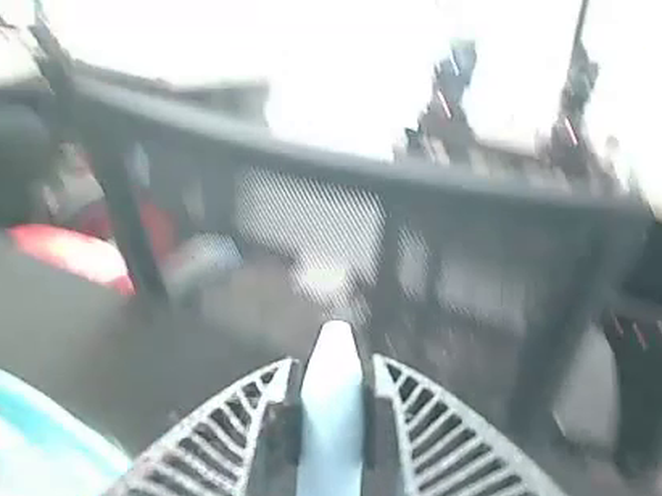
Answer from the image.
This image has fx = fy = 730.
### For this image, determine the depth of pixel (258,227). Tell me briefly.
About 0.647 m from the camera.

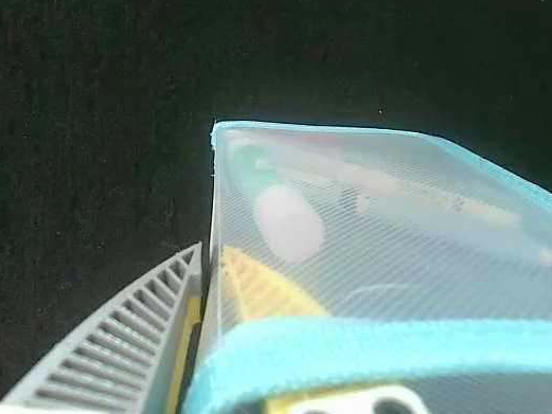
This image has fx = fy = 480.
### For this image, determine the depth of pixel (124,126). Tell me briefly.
About 0.336 m from the camera.

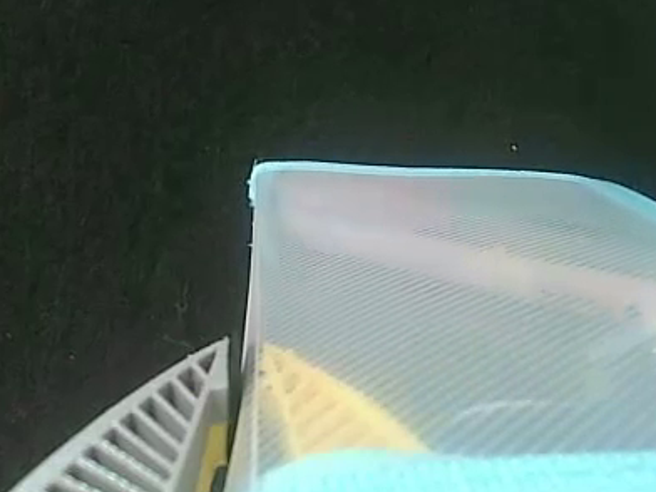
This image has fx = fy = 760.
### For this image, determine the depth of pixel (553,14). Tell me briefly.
About 0.350 m from the camera.

